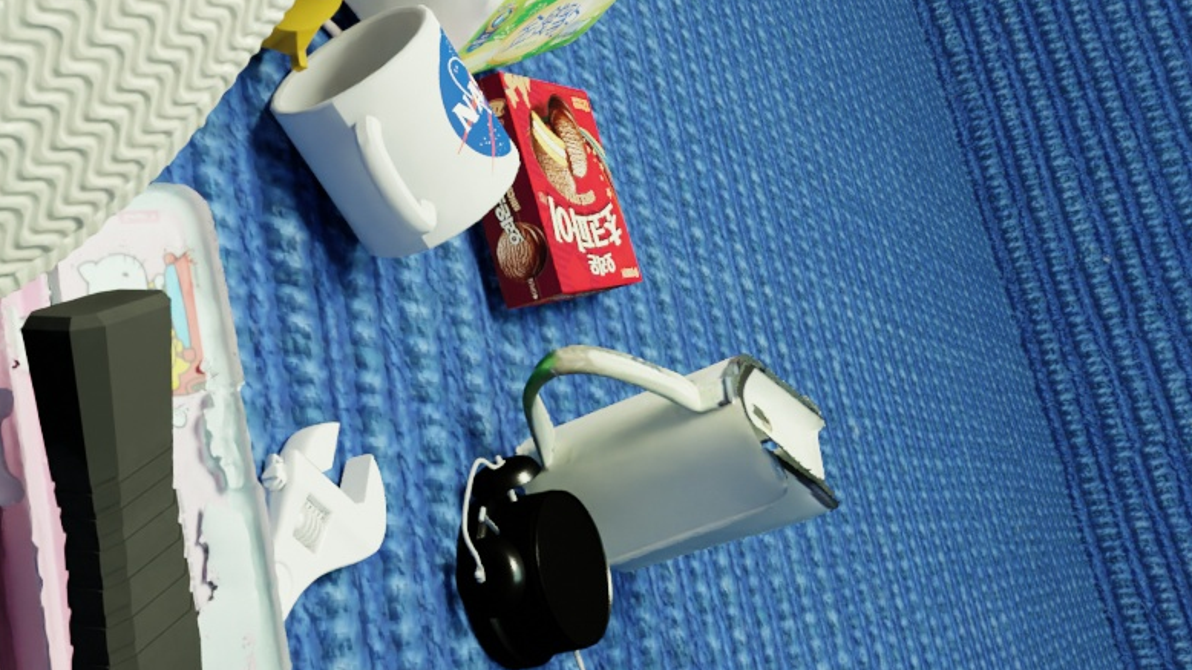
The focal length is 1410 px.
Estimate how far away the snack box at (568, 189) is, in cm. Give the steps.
Edges: (503, 71), (560, 300)
Physical span ~ 14.7 cm
Span in pixels = sqrt((560 - 503)**2 + (300 - 71)**2) = 236 px
Depth = focal length * physical span / span in pixels = 1410 * 14.7 / 236 = 87.8 cm
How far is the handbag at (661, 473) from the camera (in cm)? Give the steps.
Edges: (526, 489), (831, 489)
Physical span ~ 16.3 cm
Span in pixels = 831 - 526 = 305 px
Depth = focal length * physical span / span in pixels = 1410 * 16.3 / 305 = 75.4 cm
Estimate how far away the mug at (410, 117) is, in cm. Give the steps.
Edges: (331, 39), (463, 231)
Physical span ~ 11.3 cm
Span in pixels = sqrt((463 - 331)**2 + (231 - 39)**2) = 233 px
Depth = focal length * physical span / span in pixels = 1410 * 11.3 / 233 = 68.4 cm
